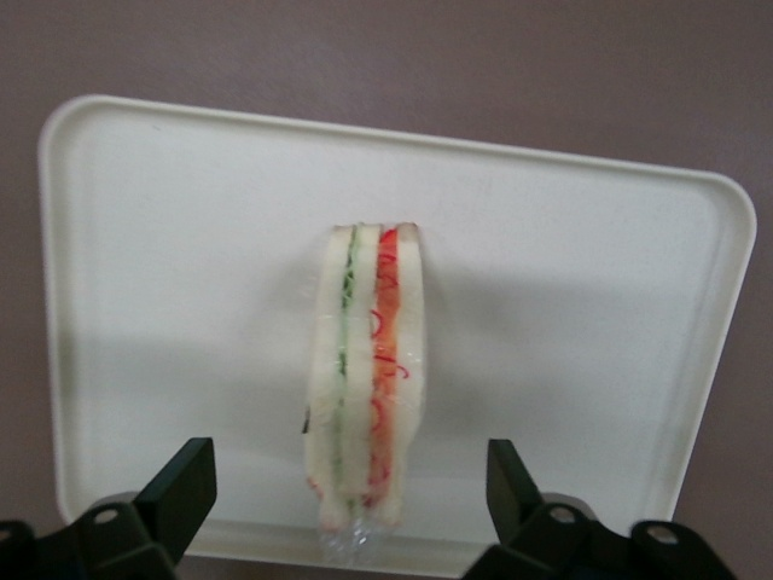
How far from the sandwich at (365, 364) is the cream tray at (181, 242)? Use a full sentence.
The actual distance between the cream tray and the sandwich is close to 0.130 metres.

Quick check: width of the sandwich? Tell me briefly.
The sandwich is roughly 0.052 metres across.

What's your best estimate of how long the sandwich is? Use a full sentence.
The object referred to as the sandwich is roughly 0.142 metres long.

